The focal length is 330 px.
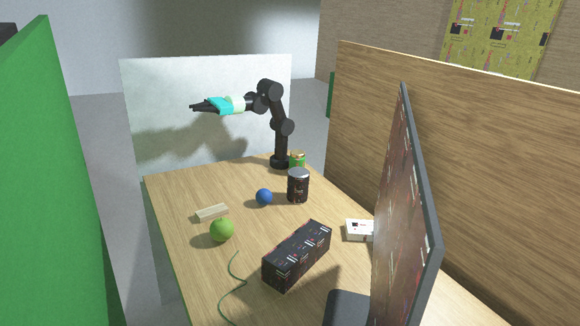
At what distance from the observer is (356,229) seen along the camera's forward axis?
0.97m

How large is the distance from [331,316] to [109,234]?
177.8 cm

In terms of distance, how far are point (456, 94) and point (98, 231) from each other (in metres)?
1.21

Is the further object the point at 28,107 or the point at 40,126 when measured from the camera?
the point at 40,126

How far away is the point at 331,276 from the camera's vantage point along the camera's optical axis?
0.84m

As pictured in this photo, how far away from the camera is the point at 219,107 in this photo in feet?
3.45

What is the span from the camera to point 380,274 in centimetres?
51.6

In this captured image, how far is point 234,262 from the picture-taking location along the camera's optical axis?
0.86 metres

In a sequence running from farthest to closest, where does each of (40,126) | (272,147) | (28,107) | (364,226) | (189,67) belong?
1. (272,147)
2. (189,67)
3. (364,226)
4. (40,126)
5. (28,107)

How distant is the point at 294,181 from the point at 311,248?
11.78 inches

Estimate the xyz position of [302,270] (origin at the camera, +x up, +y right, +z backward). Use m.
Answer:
(-0.269, 0.032, -0.825)

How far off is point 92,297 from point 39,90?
1.348ft

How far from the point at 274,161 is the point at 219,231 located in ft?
1.59

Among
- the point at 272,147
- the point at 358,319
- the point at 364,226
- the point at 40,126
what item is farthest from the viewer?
the point at 272,147

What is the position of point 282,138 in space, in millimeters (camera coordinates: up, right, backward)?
(95, -29, -1291)

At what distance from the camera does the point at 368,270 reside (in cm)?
86.8

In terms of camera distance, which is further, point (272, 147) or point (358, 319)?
point (272, 147)

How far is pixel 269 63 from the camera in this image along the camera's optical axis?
1337 mm

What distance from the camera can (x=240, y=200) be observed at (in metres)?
1.13

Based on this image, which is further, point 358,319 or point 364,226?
point 364,226

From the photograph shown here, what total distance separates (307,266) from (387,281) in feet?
1.43

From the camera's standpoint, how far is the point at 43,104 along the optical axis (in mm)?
566

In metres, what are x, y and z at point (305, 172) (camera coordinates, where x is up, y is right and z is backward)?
(-0.031, 0.053, -1.098)
